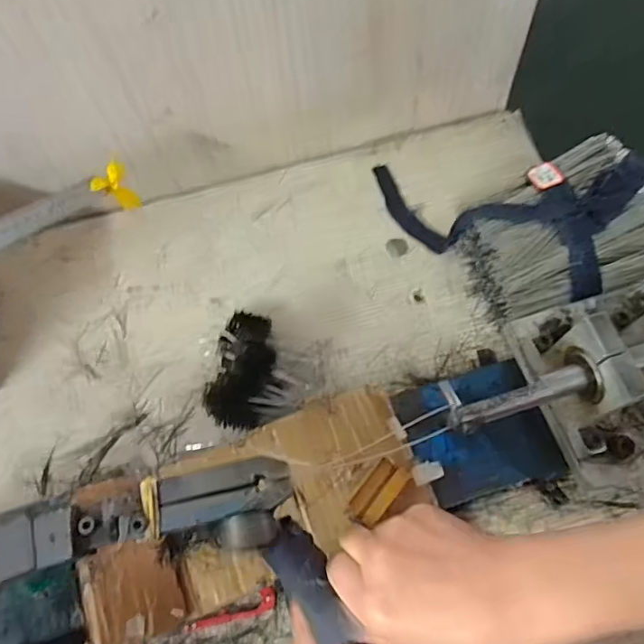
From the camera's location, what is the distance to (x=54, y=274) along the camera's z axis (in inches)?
22.54

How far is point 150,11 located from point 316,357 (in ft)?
1.114

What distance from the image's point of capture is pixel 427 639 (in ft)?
0.907

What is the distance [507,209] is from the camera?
0.490 metres

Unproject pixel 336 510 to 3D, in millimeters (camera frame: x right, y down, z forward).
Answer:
(12, 152, 414)

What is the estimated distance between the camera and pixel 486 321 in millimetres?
531

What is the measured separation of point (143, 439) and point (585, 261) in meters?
0.443

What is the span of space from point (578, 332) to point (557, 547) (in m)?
0.141

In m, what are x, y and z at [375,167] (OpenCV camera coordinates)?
(0.064, -0.186, 0.618)

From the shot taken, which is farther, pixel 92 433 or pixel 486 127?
pixel 486 127

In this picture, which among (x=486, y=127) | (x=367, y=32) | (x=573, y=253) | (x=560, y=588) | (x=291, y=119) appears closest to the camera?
(x=560, y=588)

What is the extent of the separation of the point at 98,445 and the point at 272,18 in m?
0.433

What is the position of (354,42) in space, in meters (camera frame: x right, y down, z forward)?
(0.033, -0.285, 0.525)

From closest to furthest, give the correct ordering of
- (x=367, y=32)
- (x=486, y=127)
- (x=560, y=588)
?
(x=560, y=588) < (x=367, y=32) < (x=486, y=127)

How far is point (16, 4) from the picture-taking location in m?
0.406

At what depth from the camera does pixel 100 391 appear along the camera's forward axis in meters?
0.513

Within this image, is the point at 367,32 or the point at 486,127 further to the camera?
the point at 486,127

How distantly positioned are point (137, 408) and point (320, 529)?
21.8 cm

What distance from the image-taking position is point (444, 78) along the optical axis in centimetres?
58.4

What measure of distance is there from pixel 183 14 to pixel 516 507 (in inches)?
20.61

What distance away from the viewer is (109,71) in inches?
18.55

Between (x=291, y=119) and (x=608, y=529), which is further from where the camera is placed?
(x=291, y=119)

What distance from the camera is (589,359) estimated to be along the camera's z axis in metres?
0.346
